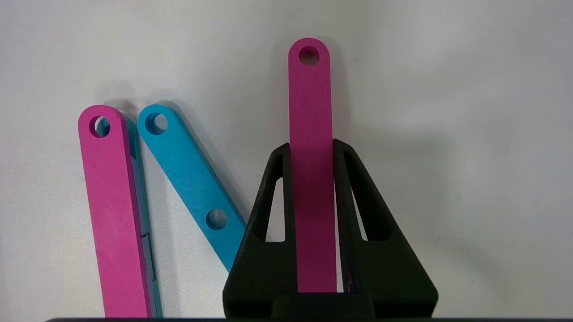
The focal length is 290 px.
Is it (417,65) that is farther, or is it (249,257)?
(417,65)

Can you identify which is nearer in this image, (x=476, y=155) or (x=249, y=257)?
(x=249, y=257)

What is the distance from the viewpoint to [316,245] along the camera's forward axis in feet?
0.401

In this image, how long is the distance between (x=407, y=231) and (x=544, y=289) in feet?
0.233

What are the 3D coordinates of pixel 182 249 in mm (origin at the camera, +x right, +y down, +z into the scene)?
(-51, 41, 140)

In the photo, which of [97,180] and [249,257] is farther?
[97,180]

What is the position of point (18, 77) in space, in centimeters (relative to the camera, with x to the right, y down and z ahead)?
(-12.7, -4.1, 13.6)

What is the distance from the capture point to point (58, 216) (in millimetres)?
141

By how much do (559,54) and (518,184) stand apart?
2.39 inches

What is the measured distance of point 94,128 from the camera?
0.421 feet

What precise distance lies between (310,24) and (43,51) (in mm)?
124

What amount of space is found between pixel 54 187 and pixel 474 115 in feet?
0.660

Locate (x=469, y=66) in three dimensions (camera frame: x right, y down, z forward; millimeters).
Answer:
(82, -44, 131)

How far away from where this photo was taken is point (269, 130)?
135 millimetres

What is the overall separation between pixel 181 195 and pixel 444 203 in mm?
122

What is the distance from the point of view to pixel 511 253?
13.6cm

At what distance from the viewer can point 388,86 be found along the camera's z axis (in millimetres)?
132

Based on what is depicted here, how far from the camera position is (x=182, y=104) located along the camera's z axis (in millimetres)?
135

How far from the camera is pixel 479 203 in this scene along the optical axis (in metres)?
0.135

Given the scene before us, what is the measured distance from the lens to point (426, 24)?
130 millimetres

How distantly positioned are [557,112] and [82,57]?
8.65 inches
